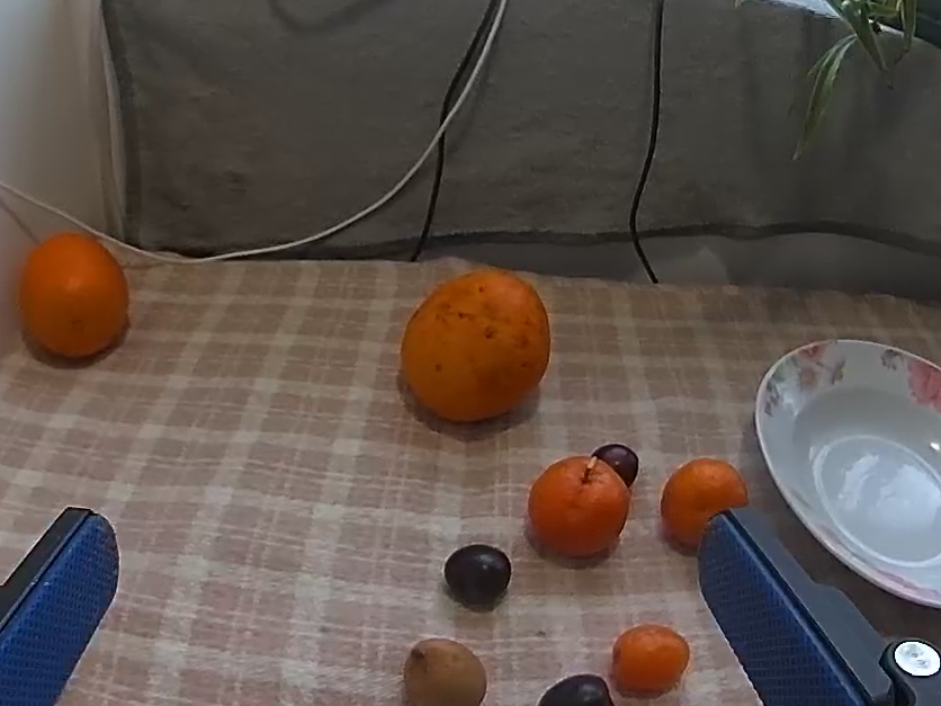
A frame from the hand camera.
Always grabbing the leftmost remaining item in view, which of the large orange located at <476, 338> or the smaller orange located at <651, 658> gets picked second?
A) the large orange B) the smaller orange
B) the smaller orange
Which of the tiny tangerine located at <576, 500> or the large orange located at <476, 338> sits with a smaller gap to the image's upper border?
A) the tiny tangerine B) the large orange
B) the large orange
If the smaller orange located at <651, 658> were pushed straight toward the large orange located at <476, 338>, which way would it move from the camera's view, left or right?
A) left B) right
A) left
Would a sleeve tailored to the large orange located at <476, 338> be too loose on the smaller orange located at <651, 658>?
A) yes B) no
A) yes
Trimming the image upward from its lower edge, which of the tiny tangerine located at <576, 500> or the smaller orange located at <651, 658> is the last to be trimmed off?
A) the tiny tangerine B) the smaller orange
A) the tiny tangerine
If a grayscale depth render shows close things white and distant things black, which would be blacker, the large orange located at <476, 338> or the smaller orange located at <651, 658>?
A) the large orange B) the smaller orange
A) the large orange
